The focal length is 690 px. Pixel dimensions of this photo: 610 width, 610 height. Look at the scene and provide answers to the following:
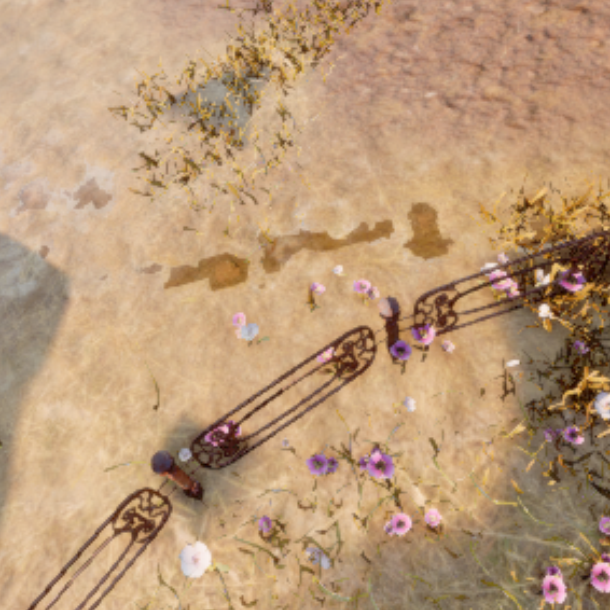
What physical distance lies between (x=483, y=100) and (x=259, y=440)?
4.23m

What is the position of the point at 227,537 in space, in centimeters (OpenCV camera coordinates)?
(-63, 176, 571)

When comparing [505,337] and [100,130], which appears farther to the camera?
[100,130]

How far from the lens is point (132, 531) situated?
526 cm

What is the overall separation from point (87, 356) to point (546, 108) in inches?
206

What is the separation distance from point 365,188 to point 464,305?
1586 mm

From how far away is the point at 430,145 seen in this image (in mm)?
7105

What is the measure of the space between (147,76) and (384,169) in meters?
3.18

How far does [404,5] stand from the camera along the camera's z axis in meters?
8.01

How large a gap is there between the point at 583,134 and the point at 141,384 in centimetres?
489

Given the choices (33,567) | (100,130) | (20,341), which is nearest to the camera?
(33,567)

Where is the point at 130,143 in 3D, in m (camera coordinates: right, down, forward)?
(-2.05, -1.91, 7.74)

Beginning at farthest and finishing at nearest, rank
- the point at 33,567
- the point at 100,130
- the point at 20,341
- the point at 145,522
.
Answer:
the point at 100,130
the point at 20,341
the point at 33,567
the point at 145,522

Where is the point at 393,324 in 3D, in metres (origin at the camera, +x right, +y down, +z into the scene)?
(0.66, 0.11, 5.48)

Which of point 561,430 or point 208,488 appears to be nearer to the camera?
point 561,430

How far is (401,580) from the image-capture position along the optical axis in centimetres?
549

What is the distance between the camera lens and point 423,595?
544 cm

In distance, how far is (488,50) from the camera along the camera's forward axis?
7.53 meters

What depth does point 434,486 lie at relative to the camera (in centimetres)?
543

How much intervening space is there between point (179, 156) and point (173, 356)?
7.58 feet

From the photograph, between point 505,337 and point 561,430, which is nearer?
point 561,430

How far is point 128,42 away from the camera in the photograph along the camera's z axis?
8648 millimetres

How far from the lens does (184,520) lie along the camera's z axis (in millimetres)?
5805
